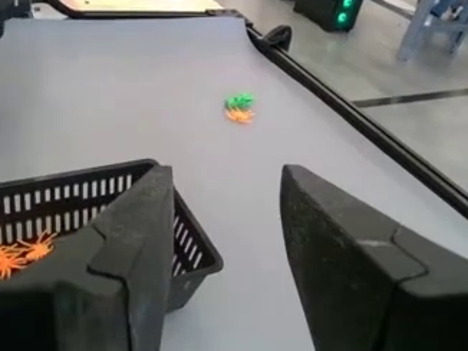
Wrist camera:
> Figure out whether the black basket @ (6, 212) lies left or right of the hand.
Left
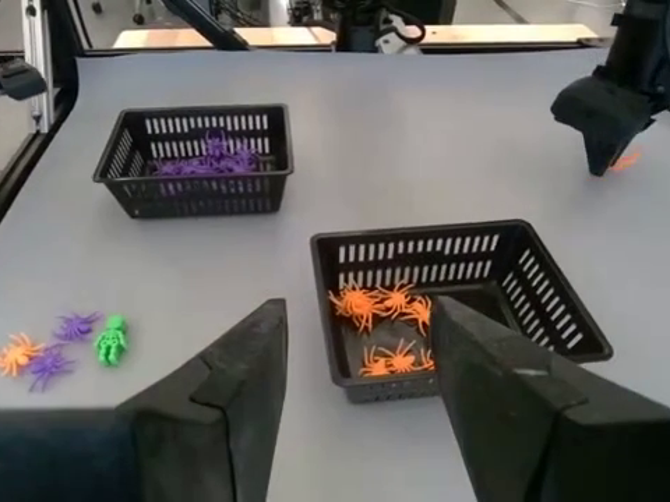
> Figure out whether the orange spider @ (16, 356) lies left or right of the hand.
Left
